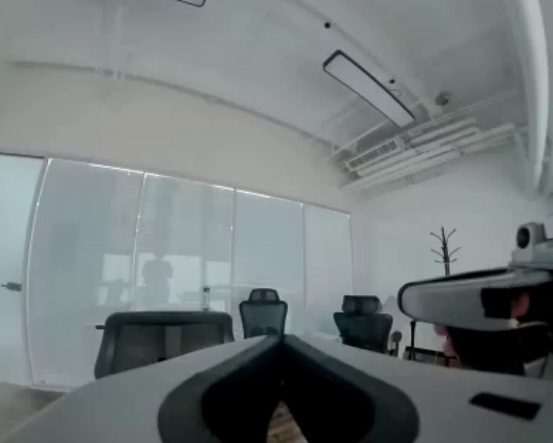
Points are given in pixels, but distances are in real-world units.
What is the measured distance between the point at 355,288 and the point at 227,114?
343.6 cm

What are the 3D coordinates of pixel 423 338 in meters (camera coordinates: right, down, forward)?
(2.072, 1.626, 2.384)

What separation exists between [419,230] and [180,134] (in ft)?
11.70

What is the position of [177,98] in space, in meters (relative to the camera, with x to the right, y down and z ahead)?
(-1.281, -1.614, 2.485)

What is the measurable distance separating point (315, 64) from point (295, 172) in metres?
1.57

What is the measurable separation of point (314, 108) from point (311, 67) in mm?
670

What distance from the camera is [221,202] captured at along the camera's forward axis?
256.7cm

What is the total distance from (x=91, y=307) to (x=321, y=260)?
295.4 centimetres

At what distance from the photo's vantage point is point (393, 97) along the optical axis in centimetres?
168.8

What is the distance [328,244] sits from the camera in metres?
3.33

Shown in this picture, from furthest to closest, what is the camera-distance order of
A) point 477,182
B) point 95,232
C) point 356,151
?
point 356,151 > point 477,182 > point 95,232

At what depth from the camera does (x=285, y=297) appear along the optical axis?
2.73m

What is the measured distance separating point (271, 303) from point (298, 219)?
138.3cm

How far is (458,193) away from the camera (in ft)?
8.07

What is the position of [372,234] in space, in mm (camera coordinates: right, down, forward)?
(1690, 224, 3569)

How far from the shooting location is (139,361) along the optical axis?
0.38m

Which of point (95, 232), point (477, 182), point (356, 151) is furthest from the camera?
point (356, 151)

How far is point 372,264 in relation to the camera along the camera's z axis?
3.44m

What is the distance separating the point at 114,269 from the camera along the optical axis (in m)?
1.81

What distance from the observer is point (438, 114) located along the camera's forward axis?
232.0 centimetres

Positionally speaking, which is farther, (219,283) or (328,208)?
(328,208)

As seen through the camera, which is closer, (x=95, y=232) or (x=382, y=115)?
(x=95, y=232)

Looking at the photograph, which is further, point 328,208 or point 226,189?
point 328,208
